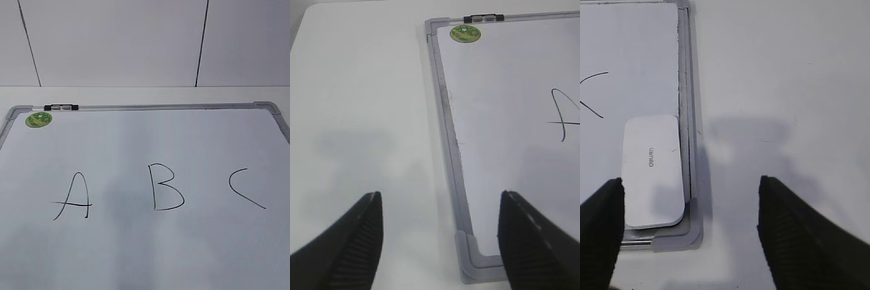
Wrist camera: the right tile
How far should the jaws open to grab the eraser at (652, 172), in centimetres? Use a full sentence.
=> The width of the eraser at (652, 172) is 6.0 cm.
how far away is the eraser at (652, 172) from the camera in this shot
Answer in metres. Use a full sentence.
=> The depth of the eraser at (652, 172) is 0.294 m.
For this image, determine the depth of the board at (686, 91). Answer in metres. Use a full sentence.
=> From where the picture was taken, the board at (686, 91) is about 0.401 m away.
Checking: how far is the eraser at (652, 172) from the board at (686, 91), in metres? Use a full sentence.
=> The direct distance between the eraser at (652, 172) and the board at (686, 91) works out to 0.148 m.
